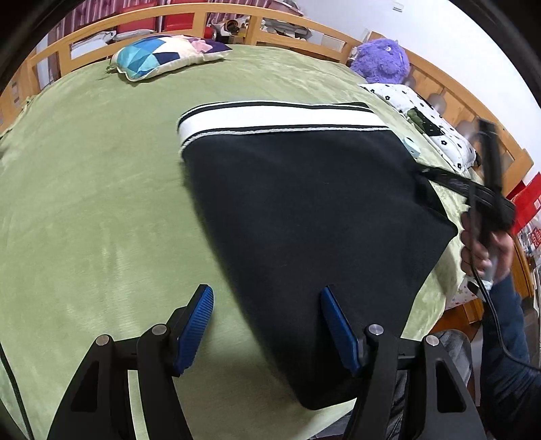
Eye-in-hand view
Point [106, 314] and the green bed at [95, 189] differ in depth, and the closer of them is point [106, 314].
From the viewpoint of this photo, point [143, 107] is 28.7 centimetres away.
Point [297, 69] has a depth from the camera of 61.2 centimetres.
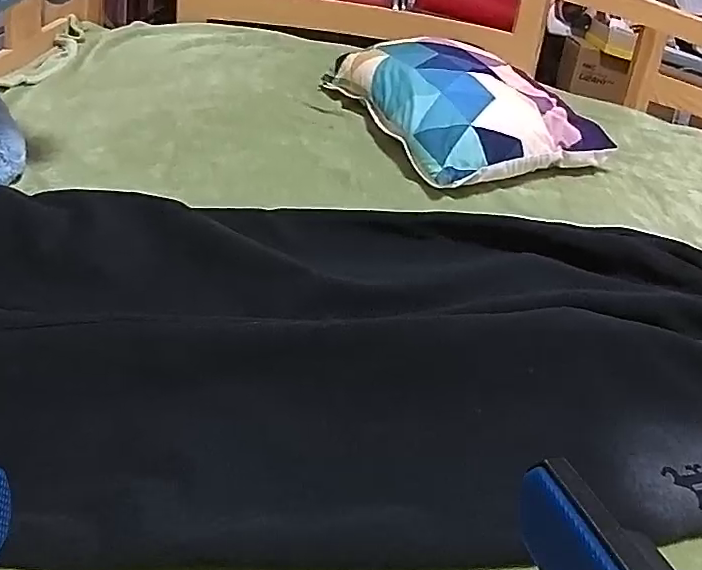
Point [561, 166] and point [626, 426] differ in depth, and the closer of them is point [626, 426].
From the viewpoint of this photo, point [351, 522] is 34.9 centimetres away.
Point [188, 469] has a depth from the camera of 35.9 centimetres.
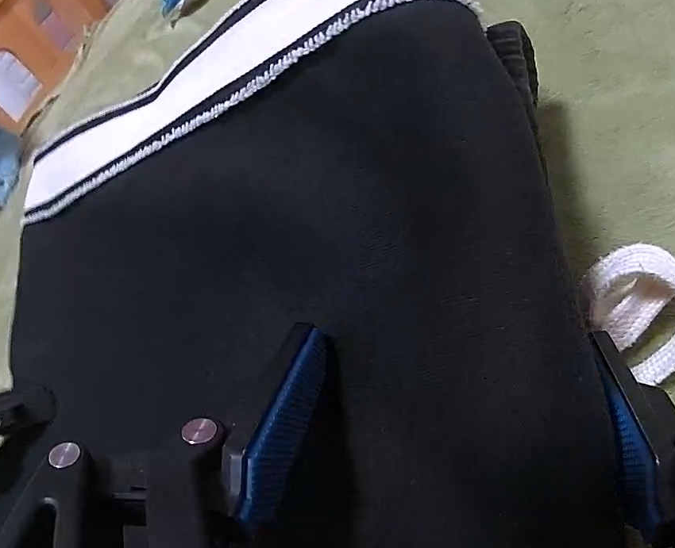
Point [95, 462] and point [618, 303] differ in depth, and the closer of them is point [95, 462].
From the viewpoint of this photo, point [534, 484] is 7.8 centimetres away.
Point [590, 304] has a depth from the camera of 10.9 centimetres.
